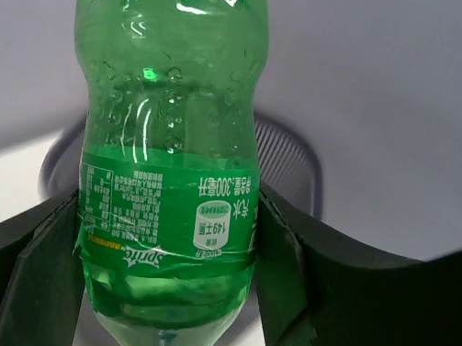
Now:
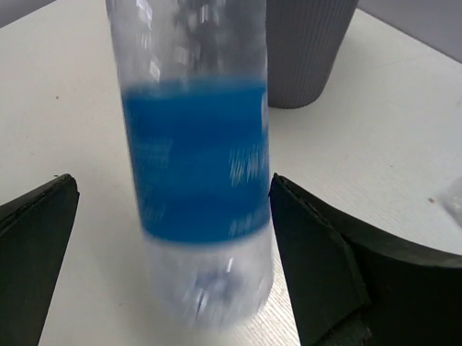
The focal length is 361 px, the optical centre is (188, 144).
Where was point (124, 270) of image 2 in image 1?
out of view
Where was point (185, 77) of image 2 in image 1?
moved
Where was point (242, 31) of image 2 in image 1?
moved
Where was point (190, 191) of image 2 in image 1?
moved
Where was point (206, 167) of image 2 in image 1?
moved
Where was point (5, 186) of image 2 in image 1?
out of view
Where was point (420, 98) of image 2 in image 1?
out of view
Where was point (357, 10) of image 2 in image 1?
hidden
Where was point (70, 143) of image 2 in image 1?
out of view
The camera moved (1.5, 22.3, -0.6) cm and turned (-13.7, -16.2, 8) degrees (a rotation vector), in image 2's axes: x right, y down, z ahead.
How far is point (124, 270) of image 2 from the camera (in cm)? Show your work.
In image 1: out of view, so can't triangulate
Depth ~ 40.2 cm
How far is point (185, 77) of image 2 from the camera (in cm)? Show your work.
In image 1: it moved, so can't triangulate
Depth ~ 13.0 cm
